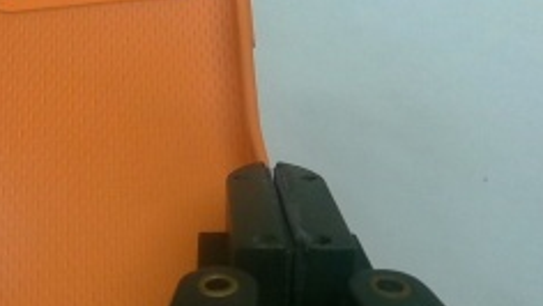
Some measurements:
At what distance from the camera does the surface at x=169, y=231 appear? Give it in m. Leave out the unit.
0.102
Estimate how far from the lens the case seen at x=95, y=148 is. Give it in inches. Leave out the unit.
4.1
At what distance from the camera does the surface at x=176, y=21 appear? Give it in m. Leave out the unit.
0.124
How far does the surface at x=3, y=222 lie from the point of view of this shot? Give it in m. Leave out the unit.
0.098
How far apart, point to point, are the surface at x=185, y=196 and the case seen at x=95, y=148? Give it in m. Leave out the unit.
0.022
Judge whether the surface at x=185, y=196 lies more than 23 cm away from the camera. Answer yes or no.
No
